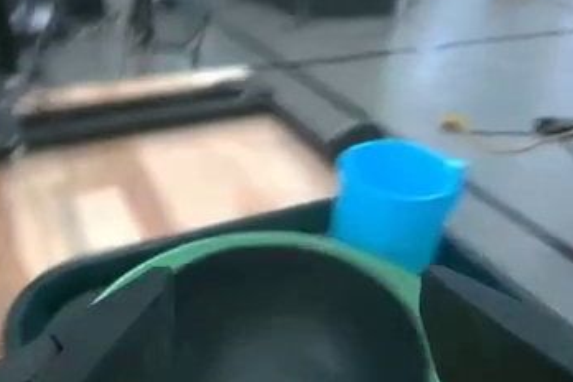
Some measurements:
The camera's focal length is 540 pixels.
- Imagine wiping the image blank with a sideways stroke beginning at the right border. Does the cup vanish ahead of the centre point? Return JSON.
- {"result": "yes"}
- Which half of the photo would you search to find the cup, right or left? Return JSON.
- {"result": "right"}
